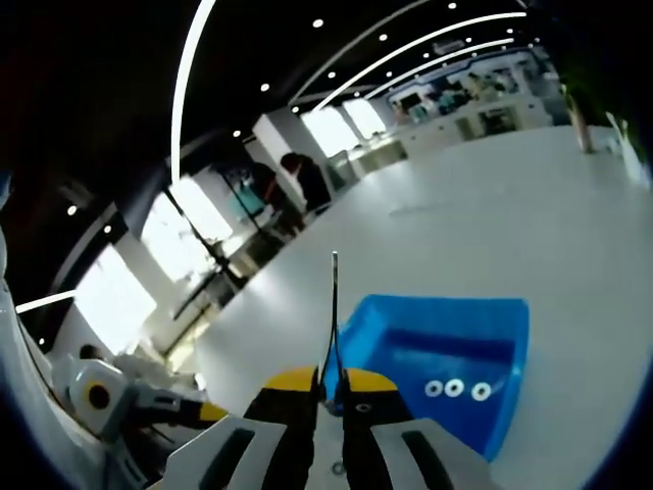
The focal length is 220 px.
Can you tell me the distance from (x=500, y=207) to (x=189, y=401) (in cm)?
49.8

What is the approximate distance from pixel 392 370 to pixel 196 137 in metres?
4.016

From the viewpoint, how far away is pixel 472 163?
0.479 m

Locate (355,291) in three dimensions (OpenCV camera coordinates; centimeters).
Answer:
(4.4, 4.9, 35.0)

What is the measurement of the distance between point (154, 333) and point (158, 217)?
83.99 inches

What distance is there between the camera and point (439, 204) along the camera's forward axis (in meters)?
0.416

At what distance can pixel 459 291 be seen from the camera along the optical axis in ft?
0.732

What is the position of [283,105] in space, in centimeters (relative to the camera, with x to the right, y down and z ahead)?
(-89.5, -305.8, 336.3)

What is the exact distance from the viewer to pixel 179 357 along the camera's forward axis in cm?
258.6

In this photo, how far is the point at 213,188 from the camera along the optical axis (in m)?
3.590

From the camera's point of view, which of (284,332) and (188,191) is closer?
(284,332)

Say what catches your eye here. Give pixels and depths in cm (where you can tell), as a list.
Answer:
- tweezers (334, 307)
- tray (490, 317): 13.9 cm

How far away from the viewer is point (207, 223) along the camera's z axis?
11.717ft

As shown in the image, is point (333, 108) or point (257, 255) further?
point (333, 108)

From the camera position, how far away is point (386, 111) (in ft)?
15.012

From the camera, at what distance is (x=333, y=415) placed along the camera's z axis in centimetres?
18.4

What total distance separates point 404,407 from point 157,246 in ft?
14.107

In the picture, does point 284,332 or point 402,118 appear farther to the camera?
point 402,118
